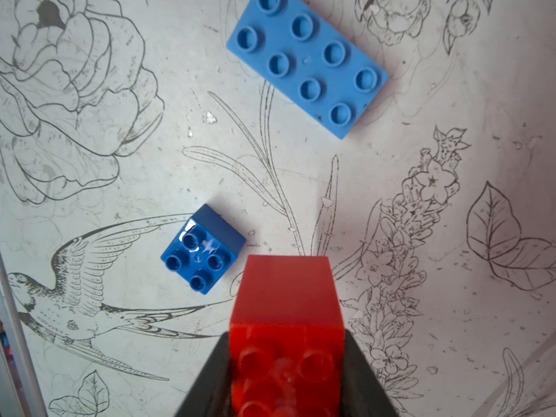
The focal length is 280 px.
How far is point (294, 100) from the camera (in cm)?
12.3
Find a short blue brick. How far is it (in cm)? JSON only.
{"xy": [284, 40], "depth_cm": 11.8}
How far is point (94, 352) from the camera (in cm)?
20.5
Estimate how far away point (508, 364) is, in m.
0.168
